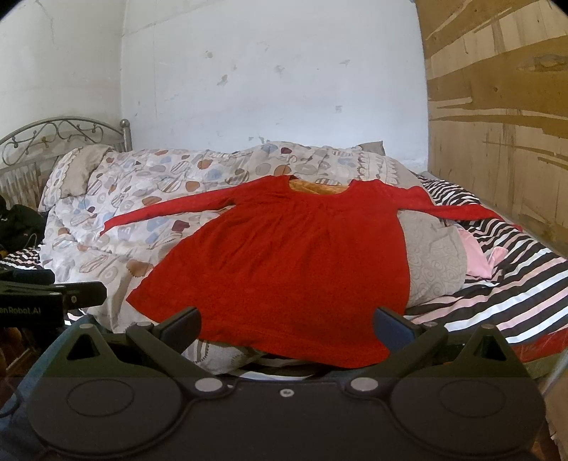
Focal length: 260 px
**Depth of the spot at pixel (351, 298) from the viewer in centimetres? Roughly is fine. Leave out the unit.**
29

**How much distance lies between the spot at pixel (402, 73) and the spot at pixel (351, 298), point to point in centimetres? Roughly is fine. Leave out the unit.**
172

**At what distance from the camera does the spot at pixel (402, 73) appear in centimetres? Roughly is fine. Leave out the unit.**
135

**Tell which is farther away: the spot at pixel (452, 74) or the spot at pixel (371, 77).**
spot at pixel (371, 77)

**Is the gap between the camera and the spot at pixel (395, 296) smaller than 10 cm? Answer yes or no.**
No.

